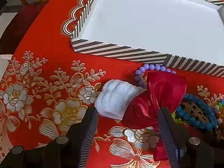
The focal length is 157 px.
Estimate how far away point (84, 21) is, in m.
0.26
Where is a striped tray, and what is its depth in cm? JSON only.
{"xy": [118, 51], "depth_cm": 23.0}
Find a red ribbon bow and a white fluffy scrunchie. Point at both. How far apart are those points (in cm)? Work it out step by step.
Red ribbon bow: pixel (164, 90), depth: about 16.9 cm
White fluffy scrunchie: pixel (113, 98), depth: about 18.2 cm
Offset in the image plane: about 5.8 cm
Depth offset = 18.2 - 16.9 = 1.3 cm
Total distance = sqrt(offset in the image plane^2 + depth offset^2) = sqrt(5.8^2 + 1.3^2) = 5.9 cm
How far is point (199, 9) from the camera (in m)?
0.35
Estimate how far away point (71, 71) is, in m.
0.23
